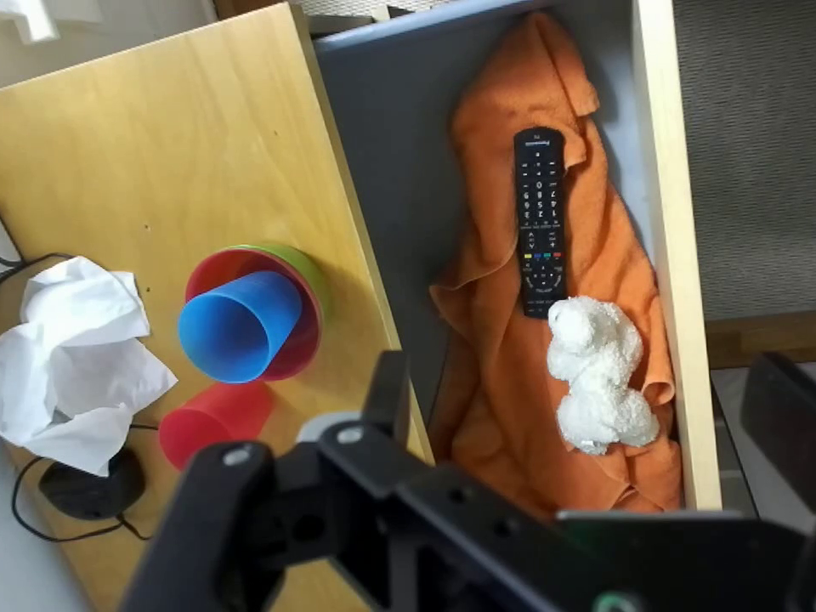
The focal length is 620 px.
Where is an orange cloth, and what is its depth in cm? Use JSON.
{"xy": [499, 396], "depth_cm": 77.8}
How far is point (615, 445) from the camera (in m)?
0.715
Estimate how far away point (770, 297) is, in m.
1.231
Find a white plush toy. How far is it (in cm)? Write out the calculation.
Location: (593, 354)
Opposite edges: (581, 296), (612, 442)
Span in pixels = sqrt((612 - 581)^2 + (442 - 296)^2) = 149 px
Real span ≈ 15.8 cm
Depth = focal length * real span / span in pixels = 620 * 15.8 / 149 = 65.7 cm
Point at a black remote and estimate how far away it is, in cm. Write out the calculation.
Location: (537, 143)
Opposite edges: (538, 127), (542, 318)
Span in pixels = sqrt((542 - 538)^2 + (318 - 127)^2) = 191 px
Real span ≈ 20.9 cm
Depth = focal length * real span / span in pixels = 620 * 20.9 / 191 = 67.8 cm
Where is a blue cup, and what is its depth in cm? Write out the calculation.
Location: (223, 342)
Opposite edges: (186, 354), (301, 306)
Span in pixels = sqrt((301 - 186)^2 + (354 - 306)^2) = 125 px
Real span ≈ 9.4 cm
Depth = focal length * real span / span in pixels = 620 * 9.4 / 125 = 46.6 cm
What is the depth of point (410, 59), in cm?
68.5
